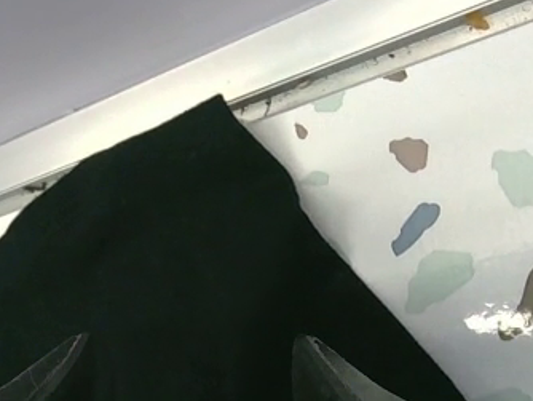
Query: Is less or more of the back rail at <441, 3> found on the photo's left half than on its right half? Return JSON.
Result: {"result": "less"}
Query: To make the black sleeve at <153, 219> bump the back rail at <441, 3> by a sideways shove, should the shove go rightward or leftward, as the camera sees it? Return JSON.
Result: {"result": "rightward"}
